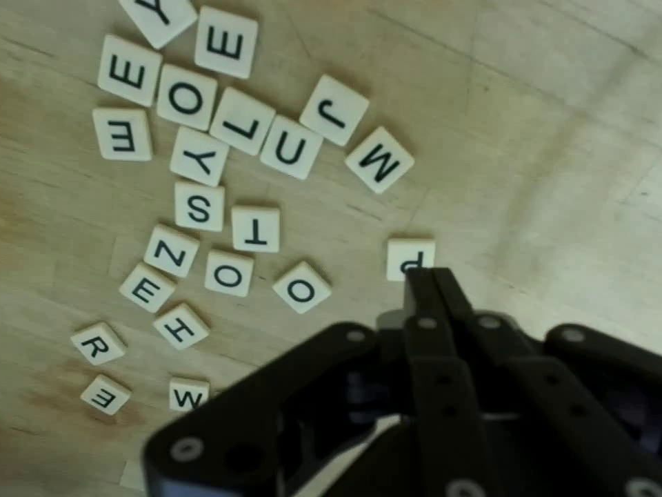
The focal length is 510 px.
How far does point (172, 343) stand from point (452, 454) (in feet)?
0.594

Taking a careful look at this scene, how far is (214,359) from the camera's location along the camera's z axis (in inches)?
9.46

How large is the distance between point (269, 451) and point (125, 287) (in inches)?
6.04

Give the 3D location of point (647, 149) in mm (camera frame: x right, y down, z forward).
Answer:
(112, -35, 179)

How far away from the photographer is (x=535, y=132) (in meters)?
0.179

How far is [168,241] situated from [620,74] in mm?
175

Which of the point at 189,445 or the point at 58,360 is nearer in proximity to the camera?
the point at 189,445

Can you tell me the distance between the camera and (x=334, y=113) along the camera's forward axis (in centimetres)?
17.5

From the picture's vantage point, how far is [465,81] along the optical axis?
17.2cm

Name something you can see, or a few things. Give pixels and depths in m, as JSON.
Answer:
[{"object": "clustered letter tiles", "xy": [199, 207], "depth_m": 0.197}]

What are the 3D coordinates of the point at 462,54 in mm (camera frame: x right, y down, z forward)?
(44, -64, 168)

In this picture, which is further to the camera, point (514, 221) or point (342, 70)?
point (514, 221)

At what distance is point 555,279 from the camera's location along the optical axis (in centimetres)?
20.8

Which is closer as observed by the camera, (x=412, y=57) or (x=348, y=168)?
(x=412, y=57)

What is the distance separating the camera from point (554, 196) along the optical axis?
190mm

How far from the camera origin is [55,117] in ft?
0.612

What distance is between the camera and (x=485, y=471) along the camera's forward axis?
0.235 feet

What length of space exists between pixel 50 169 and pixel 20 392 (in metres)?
0.130
